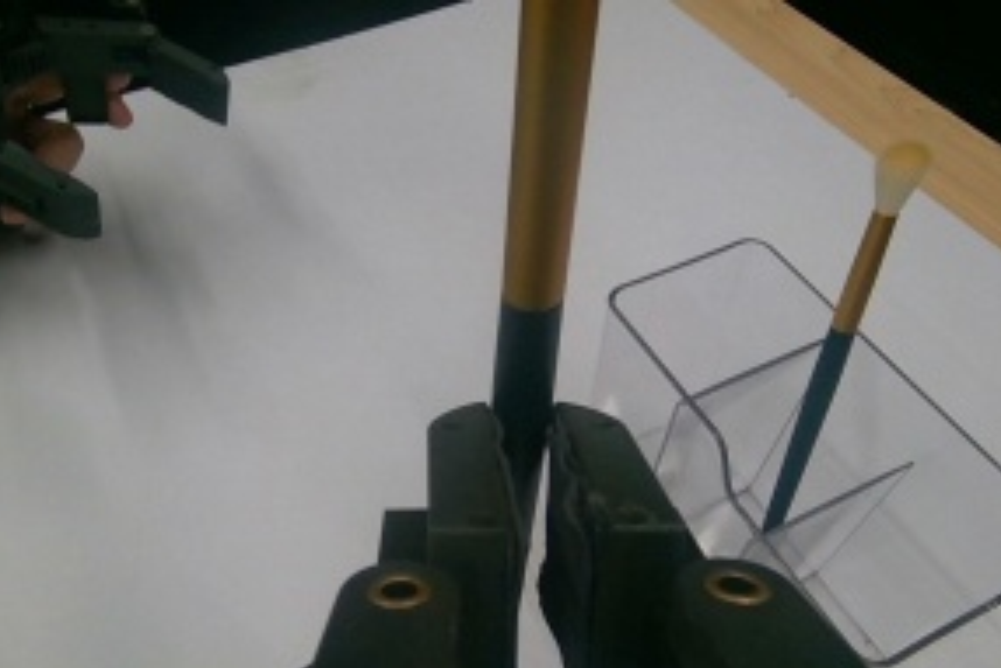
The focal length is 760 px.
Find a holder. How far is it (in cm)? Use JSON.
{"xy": [939, 578], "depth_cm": 23.2}
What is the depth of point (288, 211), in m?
0.421
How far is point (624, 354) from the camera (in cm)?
24.0
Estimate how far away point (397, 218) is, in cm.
41.5
